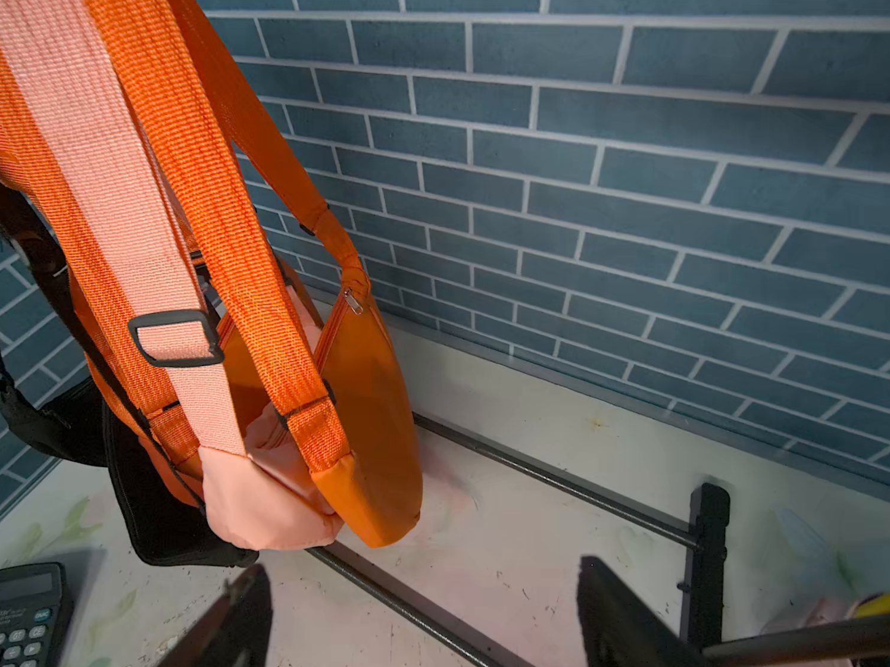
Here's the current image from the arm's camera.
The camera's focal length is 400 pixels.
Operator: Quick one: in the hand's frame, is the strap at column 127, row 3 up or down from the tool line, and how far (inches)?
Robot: Up: 4.9 in.
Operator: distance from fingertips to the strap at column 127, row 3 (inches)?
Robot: Approximately 7.7 in.
